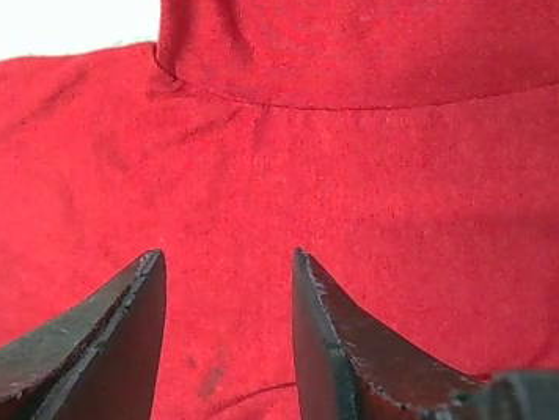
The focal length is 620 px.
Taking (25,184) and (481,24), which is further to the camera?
(25,184)

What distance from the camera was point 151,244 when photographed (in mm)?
276

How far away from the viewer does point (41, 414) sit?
0.213ft

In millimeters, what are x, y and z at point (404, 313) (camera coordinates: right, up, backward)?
(49, -41, -246)

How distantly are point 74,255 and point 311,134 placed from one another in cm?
12.8

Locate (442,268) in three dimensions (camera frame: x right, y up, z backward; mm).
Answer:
(62, -22, -240)

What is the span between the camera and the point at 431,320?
243mm

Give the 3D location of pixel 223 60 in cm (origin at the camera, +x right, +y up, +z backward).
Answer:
(-2.3, 6.1, -25.2)

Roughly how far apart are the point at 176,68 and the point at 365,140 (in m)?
0.084

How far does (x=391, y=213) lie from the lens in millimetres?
244

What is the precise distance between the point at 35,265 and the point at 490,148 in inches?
8.39

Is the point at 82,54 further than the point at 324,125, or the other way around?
the point at 82,54

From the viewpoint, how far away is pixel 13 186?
0.968ft

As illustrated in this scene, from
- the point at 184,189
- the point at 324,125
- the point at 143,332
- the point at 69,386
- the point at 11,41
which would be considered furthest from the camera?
the point at 11,41

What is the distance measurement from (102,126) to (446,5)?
15.5 cm

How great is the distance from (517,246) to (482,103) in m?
0.054

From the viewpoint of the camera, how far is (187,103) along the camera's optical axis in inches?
10.26

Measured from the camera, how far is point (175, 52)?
0.825 ft

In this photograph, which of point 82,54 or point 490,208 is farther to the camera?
point 82,54

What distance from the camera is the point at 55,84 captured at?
280 mm

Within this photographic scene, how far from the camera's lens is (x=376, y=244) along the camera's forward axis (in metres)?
0.247

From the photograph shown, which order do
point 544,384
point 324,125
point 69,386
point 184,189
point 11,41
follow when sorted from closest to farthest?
point 544,384
point 69,386
point 324,125
point 184,189
point 11,41

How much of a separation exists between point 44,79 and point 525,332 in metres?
0.233
